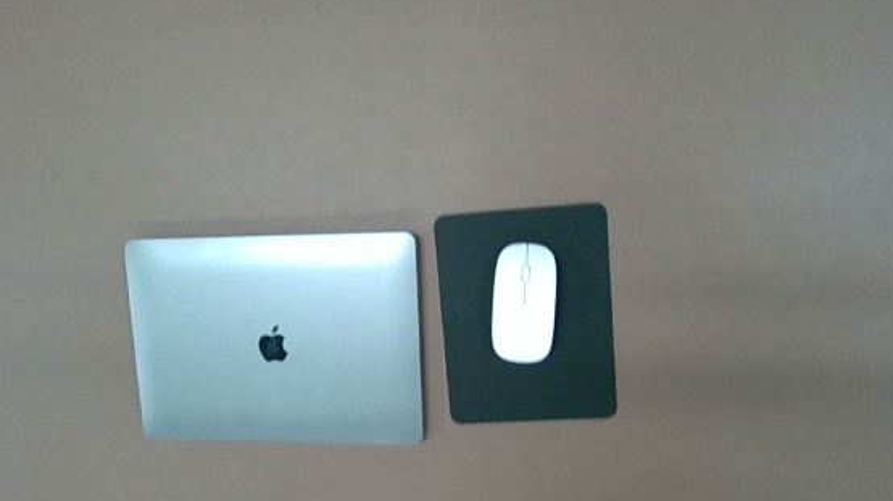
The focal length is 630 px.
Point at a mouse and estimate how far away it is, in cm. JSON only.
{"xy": [526, 264], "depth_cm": 58.1}
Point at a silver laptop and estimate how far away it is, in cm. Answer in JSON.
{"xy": [273, 337], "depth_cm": 63.0}
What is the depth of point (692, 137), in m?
0.57
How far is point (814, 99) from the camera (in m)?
0.56
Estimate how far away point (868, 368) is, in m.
0.58
